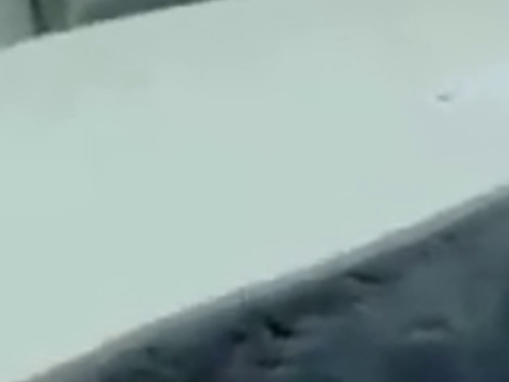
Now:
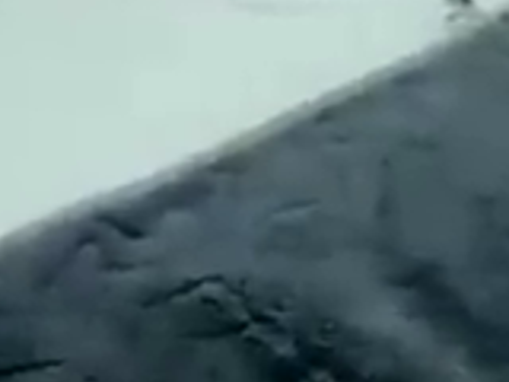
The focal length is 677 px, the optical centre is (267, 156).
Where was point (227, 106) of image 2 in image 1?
[357, 211]
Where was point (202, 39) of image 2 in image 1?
[328, 140]
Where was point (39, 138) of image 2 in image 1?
[176, 223]
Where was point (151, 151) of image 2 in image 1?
[286, 248]
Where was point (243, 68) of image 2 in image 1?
[370, 174]
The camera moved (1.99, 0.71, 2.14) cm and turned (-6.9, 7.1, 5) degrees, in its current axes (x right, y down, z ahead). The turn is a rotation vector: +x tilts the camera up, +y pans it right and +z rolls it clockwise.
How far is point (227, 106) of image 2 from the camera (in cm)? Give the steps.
Same point in image 1: (357, 211)
Lens distortion: small
Without the rotation = (357, 211) rotated by (6.9, -7.1, -5) degrees = (273, 125)
Parallax in x = 273 - 227 = 46 px
Pixels from centre = 273 - 267 = 6 px
Depth = (focal length * move right - pixels from centre * move ahead) / parallax = (677 * 1.99 - 6 * 2.14) / 46 = (1347.23 - 12.84) / 46 = 1334.39 / 46 = 29.0 cm
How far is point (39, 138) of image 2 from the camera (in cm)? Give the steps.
Same point in image 1: (176, 223)
Lens distortion: too large to triangulate
Depth by eye: about 28.0 cm
